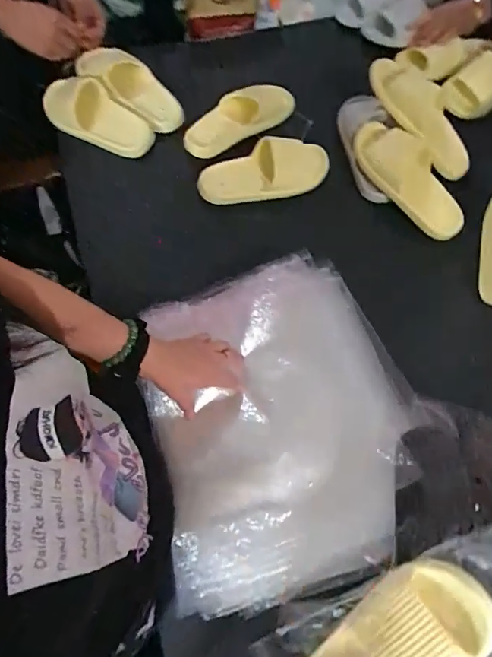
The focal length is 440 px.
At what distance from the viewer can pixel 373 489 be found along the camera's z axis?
589mm

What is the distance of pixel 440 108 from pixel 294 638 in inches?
38.24

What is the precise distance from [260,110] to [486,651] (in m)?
0.899

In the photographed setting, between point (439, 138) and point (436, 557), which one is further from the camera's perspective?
point (439, 138)

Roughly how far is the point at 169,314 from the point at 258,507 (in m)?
0.321

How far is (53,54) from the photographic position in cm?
86.2

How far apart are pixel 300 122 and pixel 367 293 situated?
0.383 m

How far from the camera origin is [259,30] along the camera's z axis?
109.5 cm

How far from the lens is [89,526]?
0.288 meters

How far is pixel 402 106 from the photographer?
34.13 inches

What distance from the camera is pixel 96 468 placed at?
315 millimetres

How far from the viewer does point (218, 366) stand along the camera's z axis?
64.1 cm

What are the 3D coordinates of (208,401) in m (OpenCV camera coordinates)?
(-0.057, 0.111, 0.675)

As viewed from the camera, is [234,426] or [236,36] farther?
[236,36]

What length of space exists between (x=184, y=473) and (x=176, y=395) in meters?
0.112

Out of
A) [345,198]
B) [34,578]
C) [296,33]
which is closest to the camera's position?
[34,578]

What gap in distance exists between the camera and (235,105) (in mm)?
886

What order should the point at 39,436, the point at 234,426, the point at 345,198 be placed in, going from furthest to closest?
the point at 345,198, the point at 234,426, the point at 39,436

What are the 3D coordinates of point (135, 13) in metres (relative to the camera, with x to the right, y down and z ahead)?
(-0.298, -0.848, 1.192)

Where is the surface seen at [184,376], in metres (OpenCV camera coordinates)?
(-0.085, 0.066, 0.611)

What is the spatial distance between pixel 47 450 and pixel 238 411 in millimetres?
407

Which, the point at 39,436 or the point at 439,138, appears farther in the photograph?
the point at 439,138

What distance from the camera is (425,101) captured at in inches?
34.07
